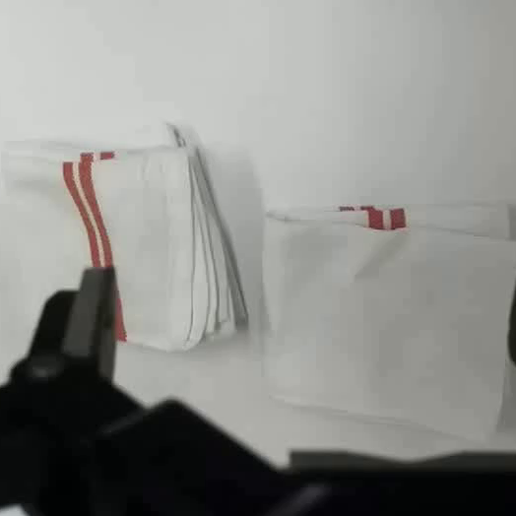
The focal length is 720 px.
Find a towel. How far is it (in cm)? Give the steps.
Pixel: (386, 277)
Edge pixels: (391, 421), (393, 207)
Size in the image = √((393 − 391)² + (421 − 207)²) = 214 px
Physical size ≈ 15.6 cm
Depth = focal length × physical size ÷ size in the image = 720 × 15.6 ÷ 214 = 52.5 cm
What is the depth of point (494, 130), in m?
0.469
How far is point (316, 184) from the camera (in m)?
0.507
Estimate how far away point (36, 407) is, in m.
0.107
